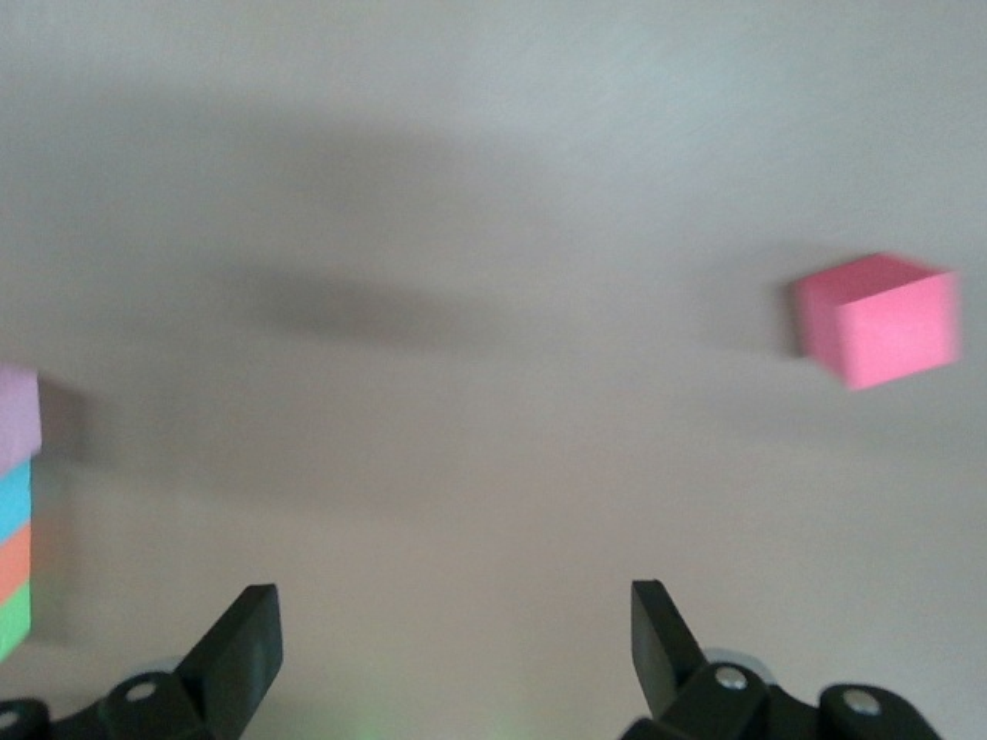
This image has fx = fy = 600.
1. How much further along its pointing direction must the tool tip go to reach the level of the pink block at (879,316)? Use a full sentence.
In the gripper's forward direction, the gap from the tips to the pink block at (879,316) measures 7.4 in.
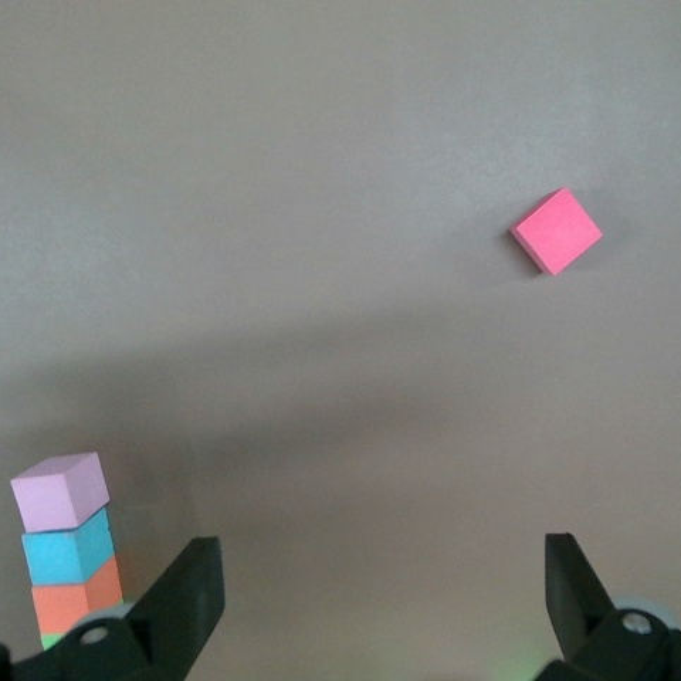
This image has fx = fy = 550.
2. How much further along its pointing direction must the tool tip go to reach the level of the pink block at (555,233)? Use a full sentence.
In the gripper's forward direction, the gap from the tips to the pink block at (555,233) measures 14.4 in.
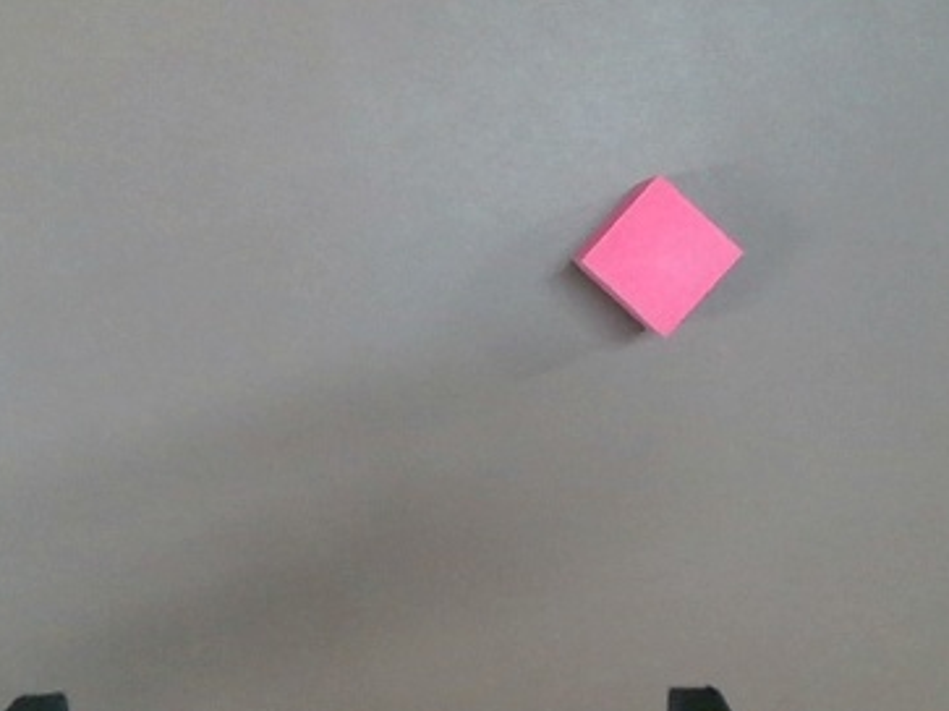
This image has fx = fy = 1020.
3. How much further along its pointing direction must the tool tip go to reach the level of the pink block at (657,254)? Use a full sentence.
In the gripper's forward direction, the gap from the tips to the pink block at (657,254) measures 14.0 in.
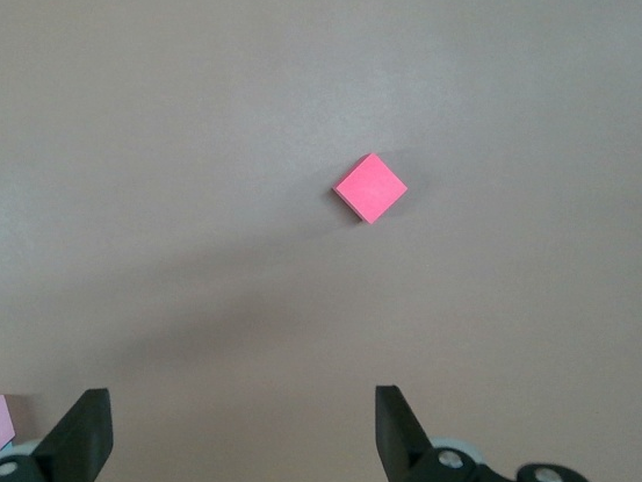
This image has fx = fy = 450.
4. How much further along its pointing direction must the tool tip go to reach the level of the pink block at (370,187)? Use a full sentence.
In the gripper's forward direction, the gap from the tips to the pink block at (370,187) measures 14.1 in.
